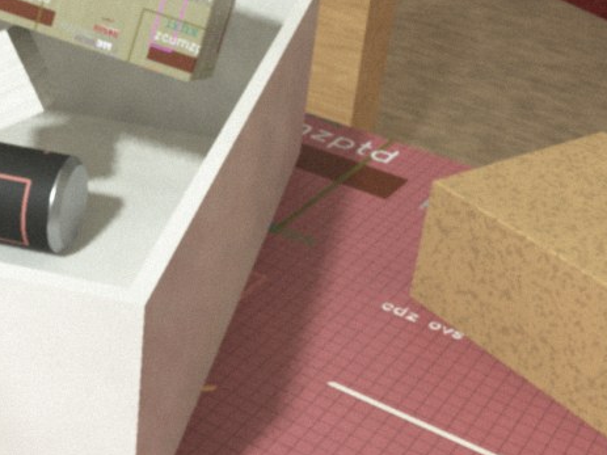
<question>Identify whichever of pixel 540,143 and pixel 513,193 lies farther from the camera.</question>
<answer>Pixel 540,143, it's more distant.</answer>
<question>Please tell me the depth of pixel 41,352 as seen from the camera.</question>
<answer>It's roughly 38.0 cm from the lens.</answer>
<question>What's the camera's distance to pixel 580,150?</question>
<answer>Depth: 63.0 cm.</answer>
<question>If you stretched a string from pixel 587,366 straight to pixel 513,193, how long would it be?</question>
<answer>About 9.8 cm, straight-line.</answer>
